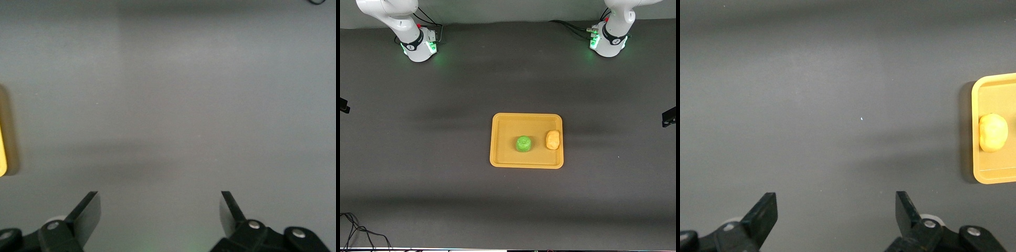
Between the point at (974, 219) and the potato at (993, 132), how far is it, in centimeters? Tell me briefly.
I get 25.6 centimetres.
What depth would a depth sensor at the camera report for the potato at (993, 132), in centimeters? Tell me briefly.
I'd say 45.7 centimetres.
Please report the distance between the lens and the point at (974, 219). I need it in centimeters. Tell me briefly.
The camera is 55.1 centimetres from the point at (974, 219).
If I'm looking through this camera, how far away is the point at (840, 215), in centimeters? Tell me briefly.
I'd estimate 55.5 centimetres.
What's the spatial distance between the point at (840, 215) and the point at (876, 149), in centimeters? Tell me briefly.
20.9 centimetres or so.
